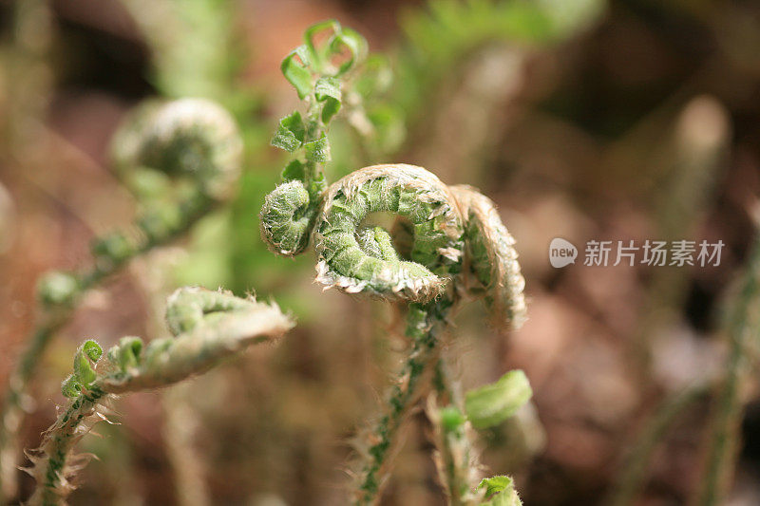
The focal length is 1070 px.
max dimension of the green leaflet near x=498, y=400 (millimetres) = 12
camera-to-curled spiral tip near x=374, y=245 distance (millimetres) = 161
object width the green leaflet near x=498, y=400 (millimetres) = 6
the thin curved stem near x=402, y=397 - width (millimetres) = 4
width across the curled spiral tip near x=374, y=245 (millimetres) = 22
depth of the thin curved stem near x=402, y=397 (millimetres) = 171
